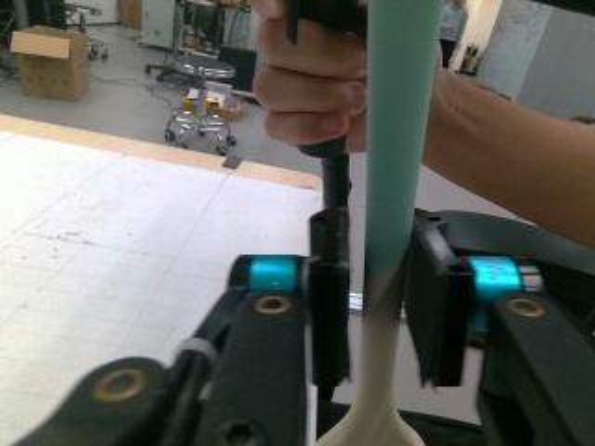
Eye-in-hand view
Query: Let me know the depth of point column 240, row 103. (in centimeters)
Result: 298.7 centimeters.
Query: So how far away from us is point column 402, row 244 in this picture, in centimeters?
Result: 8.7 centimeters.
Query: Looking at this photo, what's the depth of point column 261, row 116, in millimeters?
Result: 3137 millimeters.
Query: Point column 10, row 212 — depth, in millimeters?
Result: 366 millimeters.
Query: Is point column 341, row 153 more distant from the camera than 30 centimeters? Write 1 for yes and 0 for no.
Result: 0
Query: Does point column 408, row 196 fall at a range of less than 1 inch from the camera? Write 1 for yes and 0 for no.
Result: 0
